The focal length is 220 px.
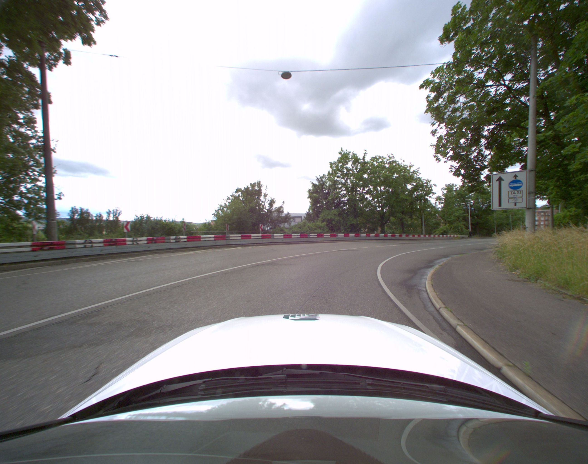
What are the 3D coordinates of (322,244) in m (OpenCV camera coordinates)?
(2.13, 1.21, 19.55)

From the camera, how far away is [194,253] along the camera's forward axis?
12001 millimetres

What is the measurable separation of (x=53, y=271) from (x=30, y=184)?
42.3 ft

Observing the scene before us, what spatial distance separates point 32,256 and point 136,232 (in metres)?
6.60

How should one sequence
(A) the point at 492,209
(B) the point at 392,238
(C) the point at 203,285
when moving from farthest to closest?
1. (B) the point at 392,238
2. (A) the point at 492,209
3. (C) the point at 203,285

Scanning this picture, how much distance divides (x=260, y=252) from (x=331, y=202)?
17.5 m

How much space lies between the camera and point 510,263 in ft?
25.3

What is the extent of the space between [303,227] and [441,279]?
17478mm

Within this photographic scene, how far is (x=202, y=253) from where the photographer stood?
12194mm

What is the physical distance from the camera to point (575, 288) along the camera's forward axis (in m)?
4.46

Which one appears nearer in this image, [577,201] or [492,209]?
[492,209]

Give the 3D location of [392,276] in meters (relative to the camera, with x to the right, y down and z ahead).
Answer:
(3.21, 1.55, 7.53)

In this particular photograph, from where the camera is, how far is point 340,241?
22985 mm

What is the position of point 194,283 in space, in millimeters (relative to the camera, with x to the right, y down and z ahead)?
(-2866, 1443, 6117)

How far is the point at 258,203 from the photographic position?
2101 centimetres

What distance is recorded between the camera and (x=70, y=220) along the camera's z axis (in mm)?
17496

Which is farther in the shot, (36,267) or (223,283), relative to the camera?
(36,267)

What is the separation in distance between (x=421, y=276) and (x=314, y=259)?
16.2ft

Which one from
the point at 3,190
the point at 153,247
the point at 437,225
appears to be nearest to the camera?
the point at 153,247

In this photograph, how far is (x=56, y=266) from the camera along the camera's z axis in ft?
26.7

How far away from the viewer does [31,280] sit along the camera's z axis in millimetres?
6074

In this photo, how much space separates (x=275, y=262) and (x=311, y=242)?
1067 cm

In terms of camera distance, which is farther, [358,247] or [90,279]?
[358,247]
